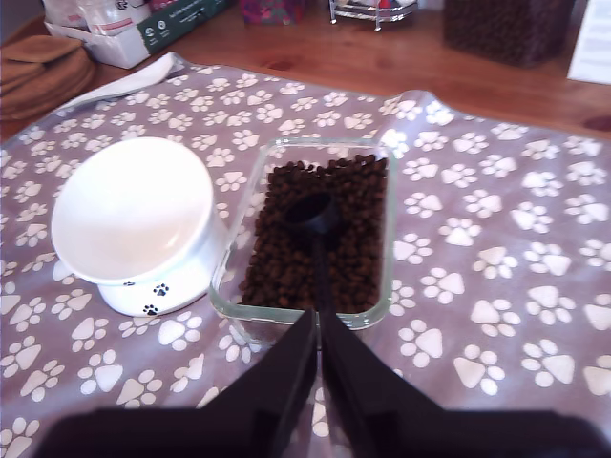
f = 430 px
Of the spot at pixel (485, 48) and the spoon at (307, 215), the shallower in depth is the spoon at (307, 215).
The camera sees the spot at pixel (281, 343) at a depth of 0.105 m.
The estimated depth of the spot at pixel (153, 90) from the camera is 0.621 m.
